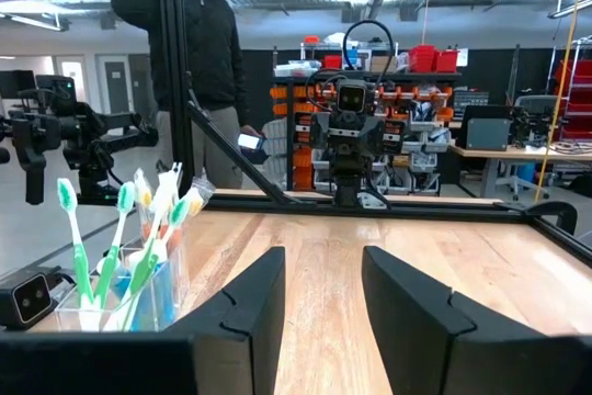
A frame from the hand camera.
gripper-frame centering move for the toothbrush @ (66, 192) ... Left 22.4 cm / down 5.7 cm.
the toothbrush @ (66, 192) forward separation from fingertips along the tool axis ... 22.2 cm.
